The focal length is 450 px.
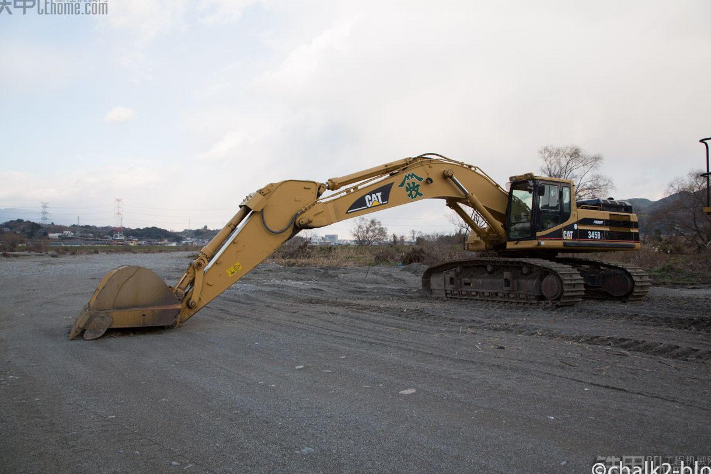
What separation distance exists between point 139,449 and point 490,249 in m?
9.92

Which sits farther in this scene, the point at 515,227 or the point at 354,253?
the point at 354,253

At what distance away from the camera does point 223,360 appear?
18.7 ft

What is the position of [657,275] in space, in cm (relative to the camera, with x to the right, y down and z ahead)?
(1209, 153, 1803)

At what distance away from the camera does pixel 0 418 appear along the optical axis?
12.4 ft

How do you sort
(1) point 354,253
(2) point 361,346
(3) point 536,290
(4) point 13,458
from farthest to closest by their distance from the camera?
(1) point 354,253 > (3) point 536,290 > (2) point 361,346 > (4) point 13,458

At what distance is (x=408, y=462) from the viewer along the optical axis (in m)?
3.06

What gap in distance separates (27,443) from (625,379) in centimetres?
540

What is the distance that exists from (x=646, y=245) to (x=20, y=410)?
28023 mm

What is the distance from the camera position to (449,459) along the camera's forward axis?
10.1 feet

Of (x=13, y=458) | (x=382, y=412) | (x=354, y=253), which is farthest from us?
(x=354, y=253)

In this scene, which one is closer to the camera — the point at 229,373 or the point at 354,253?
the point at 229,373

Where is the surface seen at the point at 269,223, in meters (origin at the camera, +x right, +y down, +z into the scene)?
(-1.56, -0.24, 8.20)

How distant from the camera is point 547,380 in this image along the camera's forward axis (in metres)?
4.71

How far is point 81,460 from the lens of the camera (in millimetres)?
3087

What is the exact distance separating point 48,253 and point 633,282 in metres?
50.0

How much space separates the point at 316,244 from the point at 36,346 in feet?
102

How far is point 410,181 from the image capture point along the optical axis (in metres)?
9.91

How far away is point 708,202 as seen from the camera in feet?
22.2

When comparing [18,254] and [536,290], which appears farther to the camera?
[18,254]

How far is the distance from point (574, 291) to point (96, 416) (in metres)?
9.01

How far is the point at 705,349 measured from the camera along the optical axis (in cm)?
586

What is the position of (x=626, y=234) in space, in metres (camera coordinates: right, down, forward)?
(6.72, -0.06, 11.19)
